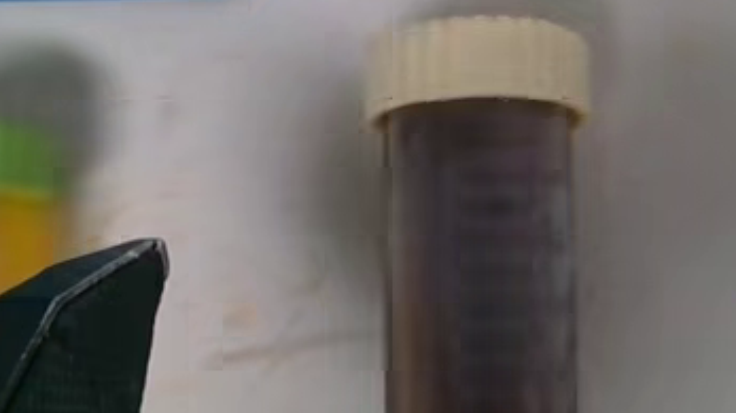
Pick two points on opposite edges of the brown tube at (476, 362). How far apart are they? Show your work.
Physical size ≈ 2.7 cm
Edges: (384, 362), (575, 362)
Size in the image = 575 - 384 = 191 px
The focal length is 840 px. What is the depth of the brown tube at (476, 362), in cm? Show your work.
Distance = focal length · physical size / size in the image = 840 · 2.7 / 191 = 11.9 cm
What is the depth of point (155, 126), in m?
0.15
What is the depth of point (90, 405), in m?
0.08
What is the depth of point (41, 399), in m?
0.07
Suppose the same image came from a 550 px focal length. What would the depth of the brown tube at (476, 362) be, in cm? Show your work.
Distance = focal length · physical size / size in the image = 550 · 2.7 / 191 = 7.8 cm
